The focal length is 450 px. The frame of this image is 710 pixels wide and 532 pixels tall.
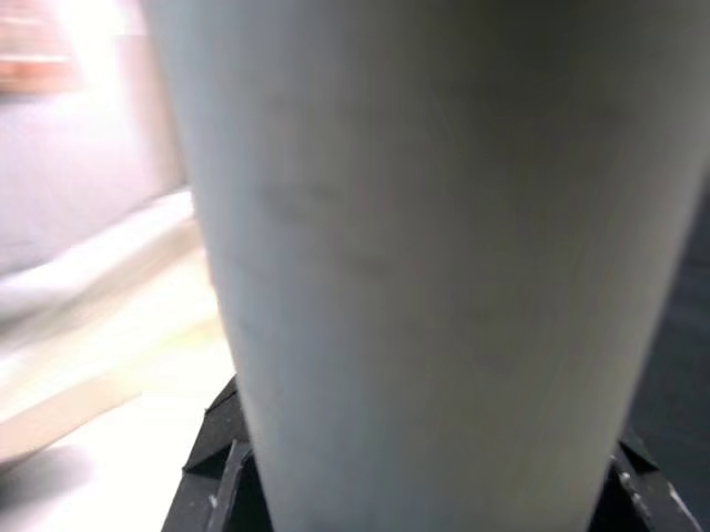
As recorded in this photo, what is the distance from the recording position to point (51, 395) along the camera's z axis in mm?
309

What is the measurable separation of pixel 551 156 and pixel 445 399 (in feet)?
0.096

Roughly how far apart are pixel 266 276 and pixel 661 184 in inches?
1.69

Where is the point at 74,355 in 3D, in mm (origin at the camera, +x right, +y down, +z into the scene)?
(-211, 69, 339)

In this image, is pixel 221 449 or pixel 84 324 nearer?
pixel 221 449

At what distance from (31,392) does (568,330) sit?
365 mm

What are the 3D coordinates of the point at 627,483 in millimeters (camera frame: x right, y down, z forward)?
(38, 31, 64)

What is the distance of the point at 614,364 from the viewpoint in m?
0.055

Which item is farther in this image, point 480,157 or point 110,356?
point 110,356

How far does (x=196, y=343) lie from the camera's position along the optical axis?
36.6cm

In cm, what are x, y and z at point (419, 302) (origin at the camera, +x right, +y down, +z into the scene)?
(0.7, 0.4, 4.8)

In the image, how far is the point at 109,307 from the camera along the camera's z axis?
0.381 m

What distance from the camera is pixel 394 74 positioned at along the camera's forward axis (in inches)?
1.56

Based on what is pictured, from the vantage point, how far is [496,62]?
3.9 cm

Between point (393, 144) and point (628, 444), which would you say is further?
point (628, 444)

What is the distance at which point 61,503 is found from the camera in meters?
0.249

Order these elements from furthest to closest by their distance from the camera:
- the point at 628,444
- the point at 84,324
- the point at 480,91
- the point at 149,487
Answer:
1. the point at 84,324
2. the point at 149,487
3. the point at 628,444
4. the point at 480,91

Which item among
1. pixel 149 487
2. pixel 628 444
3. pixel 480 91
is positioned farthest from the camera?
pixel 149 487

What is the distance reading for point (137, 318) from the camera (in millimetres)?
380

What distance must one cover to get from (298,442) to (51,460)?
0.953 ft

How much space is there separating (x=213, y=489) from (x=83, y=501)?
251 millimetres

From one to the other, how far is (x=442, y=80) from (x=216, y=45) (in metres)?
0.022

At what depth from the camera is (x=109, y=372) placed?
0.334 meters
